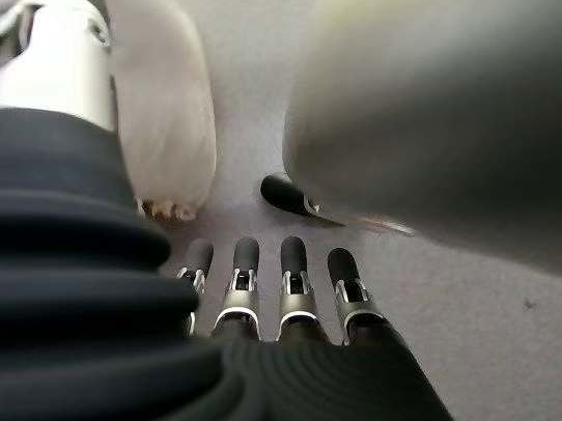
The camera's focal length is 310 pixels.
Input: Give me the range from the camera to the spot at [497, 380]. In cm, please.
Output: Around 57.2 cm.
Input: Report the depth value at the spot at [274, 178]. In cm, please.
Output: Estimated at 52.4 cm.
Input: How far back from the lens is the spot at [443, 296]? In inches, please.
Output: I'd estimate 22.0 in.
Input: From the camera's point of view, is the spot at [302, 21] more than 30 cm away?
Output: yes
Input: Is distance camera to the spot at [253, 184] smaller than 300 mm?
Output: no
